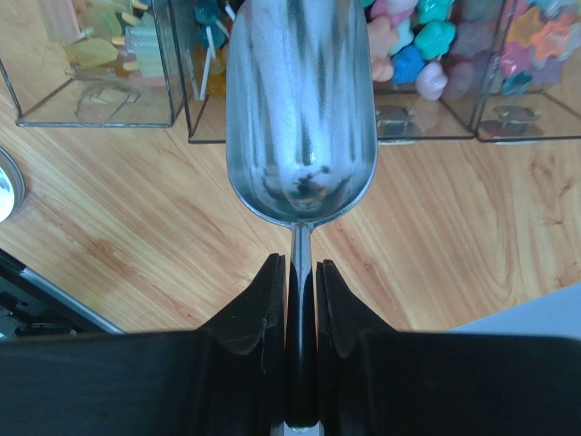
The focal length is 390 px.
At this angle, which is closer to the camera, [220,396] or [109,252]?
[220,396]

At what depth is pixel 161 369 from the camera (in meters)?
0.03

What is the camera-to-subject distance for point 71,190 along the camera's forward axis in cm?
30.7

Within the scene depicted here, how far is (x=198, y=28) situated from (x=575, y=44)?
233 millimetres

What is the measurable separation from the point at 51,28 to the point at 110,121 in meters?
0.08

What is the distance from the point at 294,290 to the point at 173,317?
0.34 meters

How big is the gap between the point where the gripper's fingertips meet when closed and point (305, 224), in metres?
0.03

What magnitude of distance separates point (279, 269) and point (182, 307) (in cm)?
30.7

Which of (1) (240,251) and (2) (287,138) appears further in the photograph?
(1) (240,251)

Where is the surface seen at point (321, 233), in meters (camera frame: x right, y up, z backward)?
(0.027, -0.014, -0.344)

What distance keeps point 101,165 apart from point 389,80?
8.44 inches

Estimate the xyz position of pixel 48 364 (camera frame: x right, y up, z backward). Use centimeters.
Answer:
(-2.1, -1.2, -3.4)

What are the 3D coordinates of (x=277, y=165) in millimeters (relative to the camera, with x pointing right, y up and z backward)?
(-4, 16, -118)

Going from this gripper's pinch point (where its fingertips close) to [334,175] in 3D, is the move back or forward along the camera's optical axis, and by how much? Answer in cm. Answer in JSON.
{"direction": "back", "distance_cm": 3.2}

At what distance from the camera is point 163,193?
31.2 cm

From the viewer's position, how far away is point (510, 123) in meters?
0.23

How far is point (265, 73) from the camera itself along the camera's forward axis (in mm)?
113

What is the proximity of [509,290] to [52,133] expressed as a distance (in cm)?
43.9

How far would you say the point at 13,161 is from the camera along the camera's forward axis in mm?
289

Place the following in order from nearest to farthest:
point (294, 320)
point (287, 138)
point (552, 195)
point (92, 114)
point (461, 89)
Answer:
1. point (294, 320)
2. point (287, 138)
3. point (92, 114)
4. point (461, 89)
5. point (552, 195)

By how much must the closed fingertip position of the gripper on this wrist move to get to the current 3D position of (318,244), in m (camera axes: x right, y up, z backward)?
(0.021, -0.007, -0.203)

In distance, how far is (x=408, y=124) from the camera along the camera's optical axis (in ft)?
0.75

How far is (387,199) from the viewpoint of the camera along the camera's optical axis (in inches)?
12.74

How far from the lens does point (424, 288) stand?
0.40m

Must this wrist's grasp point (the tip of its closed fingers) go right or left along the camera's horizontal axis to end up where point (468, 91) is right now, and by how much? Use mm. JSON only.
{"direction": "right", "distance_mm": 104}

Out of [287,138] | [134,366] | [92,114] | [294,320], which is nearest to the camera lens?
[134,366]

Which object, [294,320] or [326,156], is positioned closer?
[294,320]
